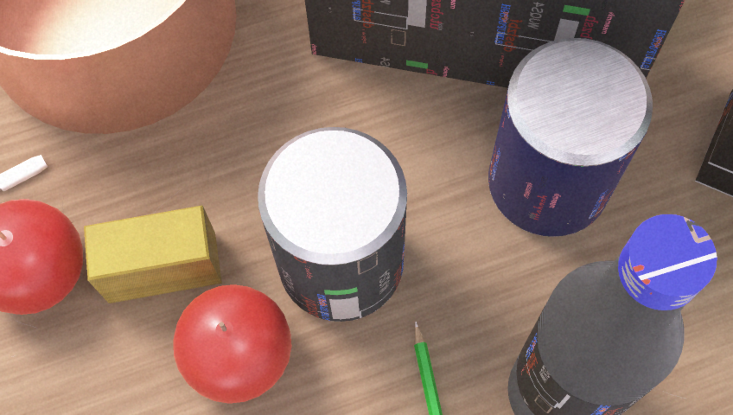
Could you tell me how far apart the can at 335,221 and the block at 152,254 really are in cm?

12.2 cm

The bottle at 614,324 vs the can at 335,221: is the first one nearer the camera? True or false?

true

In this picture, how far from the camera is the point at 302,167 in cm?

48.5 cm

